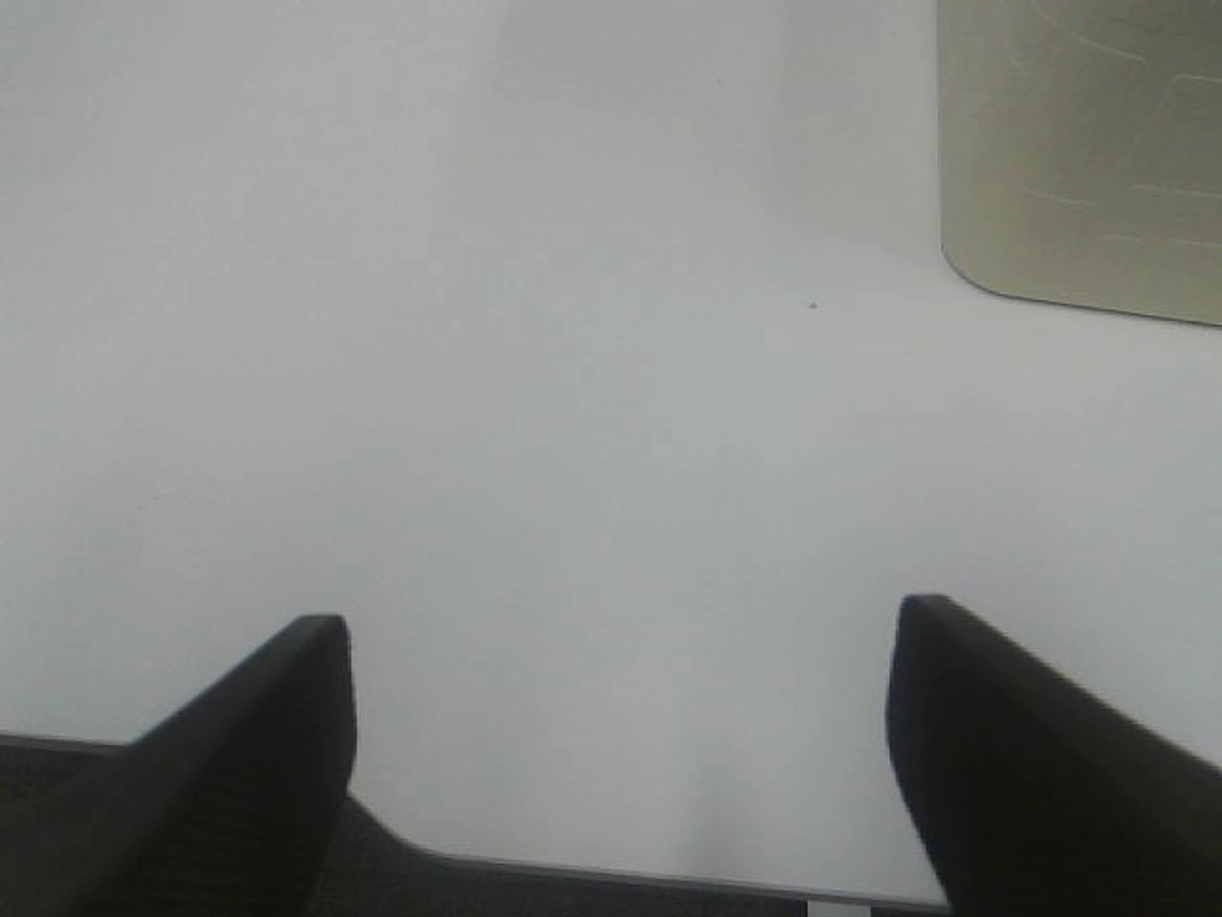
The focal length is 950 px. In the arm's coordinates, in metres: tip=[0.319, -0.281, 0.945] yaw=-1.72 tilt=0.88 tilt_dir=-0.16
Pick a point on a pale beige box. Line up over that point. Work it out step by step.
Pale beige box: at (1081, 153)
Where the gripper would land: (587, 854)
Offset right in the image ≈ 0.187 m
Offset up in the image ≈ 0.238 m
Image right, in the arm's axes = (cos(yaw), sin(yaw)) = (cos(-1.72), sin(-1.72)) = (-0.149, -0.989)
Image up, in the arm's axes = (-sin(yaw), cos(yaw)) = (0.989, -0.149)
Move = offset right · image right + offset up · image up = 0.187 · (-0.149, -0.989) + 0.238 · (0.989, -0.149) = (0.208, -0.220) m
Goal = tip + move = (0.319, -0.281) + (0.208, -0.220) = (0.527, -0.501) m
Length of the move = √(0.208² + (-0.220)²) = 0.303 m
Lined up to begin with (within 0.02 m)? 0.303 ≥ 0.02, so no
